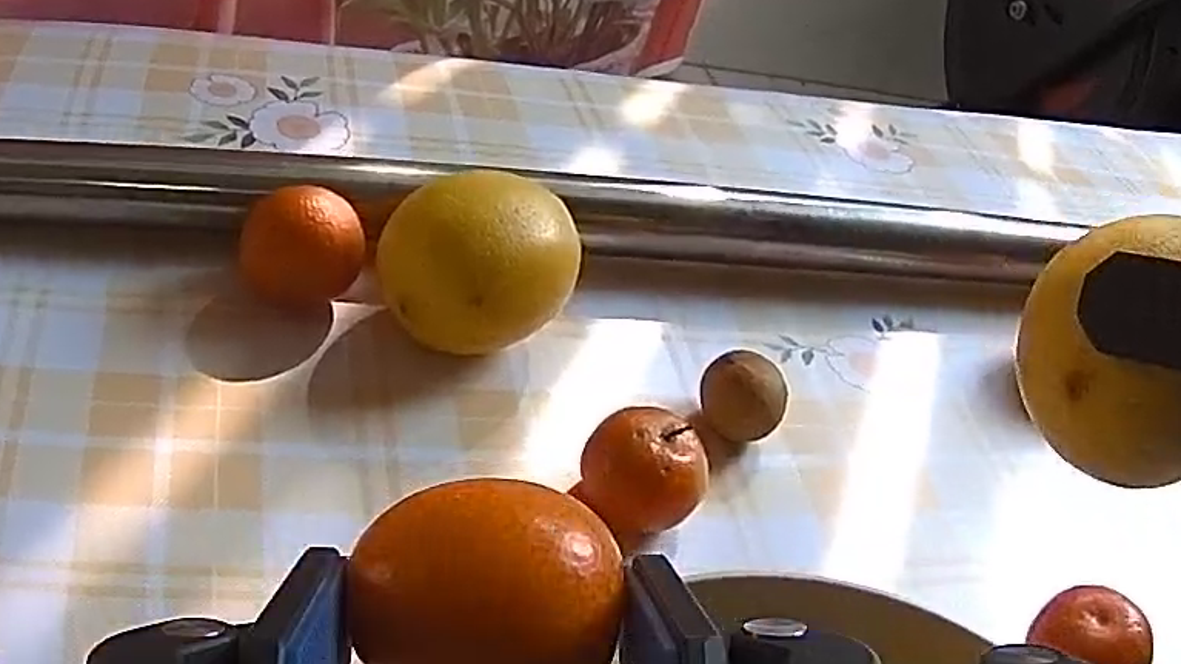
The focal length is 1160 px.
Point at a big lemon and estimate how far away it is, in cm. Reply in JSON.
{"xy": [479, 253], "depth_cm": 32.4}
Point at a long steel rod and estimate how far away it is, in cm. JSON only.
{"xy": [59, 184], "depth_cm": 34.7}
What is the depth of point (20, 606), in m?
0.255
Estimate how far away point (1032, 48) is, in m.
1.292
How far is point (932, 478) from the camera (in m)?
0.351
